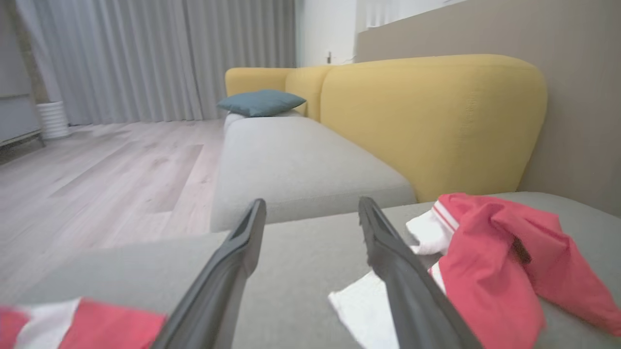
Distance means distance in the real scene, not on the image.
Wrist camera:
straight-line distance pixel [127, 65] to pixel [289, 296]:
3.8m
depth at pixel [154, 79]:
3.0m
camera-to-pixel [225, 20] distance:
3.0m
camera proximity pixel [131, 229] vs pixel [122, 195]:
pixel [131, 229]
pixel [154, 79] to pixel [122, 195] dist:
2.4m
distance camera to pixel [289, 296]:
0.3m
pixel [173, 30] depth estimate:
2.8m
